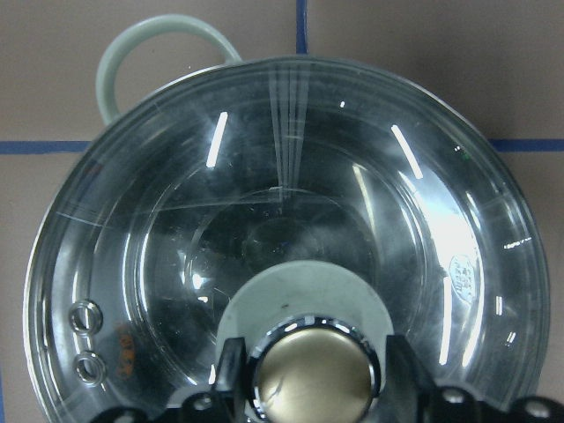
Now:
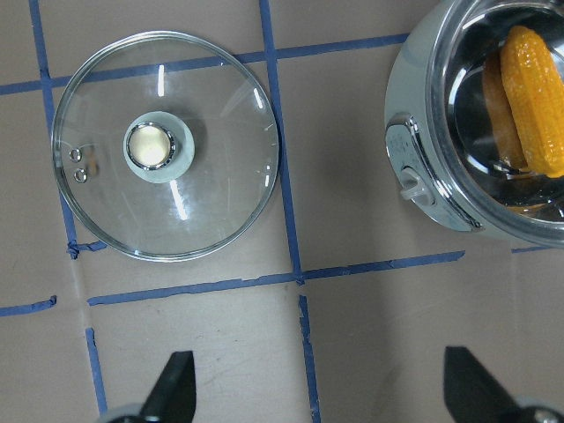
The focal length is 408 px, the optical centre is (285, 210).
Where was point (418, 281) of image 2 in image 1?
out of view
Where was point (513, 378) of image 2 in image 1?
out of view
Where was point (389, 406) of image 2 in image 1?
out of view
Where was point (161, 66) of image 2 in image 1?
out of view
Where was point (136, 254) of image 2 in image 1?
out of view
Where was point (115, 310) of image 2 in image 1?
out of view
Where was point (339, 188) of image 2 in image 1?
hidden
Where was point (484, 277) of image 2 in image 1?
out of view
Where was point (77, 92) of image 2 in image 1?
out of view
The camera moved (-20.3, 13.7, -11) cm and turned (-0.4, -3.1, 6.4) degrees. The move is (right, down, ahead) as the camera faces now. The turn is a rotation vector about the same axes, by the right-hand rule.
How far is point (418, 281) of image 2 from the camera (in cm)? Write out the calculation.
Match in image 1: out of view, so can't triangulate
Depth by eye ≈ 44.8 cm
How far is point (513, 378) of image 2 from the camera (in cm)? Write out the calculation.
Match in image 1: out of view, so can't triangulate
Depth by eye ≈ 45.9 cm
